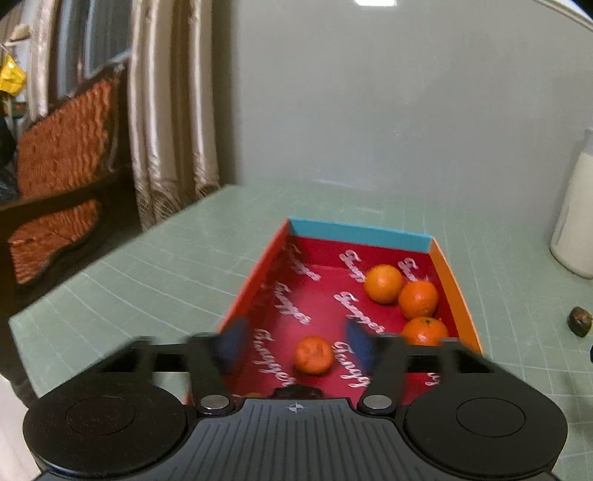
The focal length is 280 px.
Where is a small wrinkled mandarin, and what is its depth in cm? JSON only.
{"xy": [313, 355], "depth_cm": 18.7}
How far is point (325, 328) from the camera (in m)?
0.236
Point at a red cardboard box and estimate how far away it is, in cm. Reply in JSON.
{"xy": [361, 234], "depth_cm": 29.2}
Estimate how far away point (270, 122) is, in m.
0.563
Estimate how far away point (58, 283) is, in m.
0.488
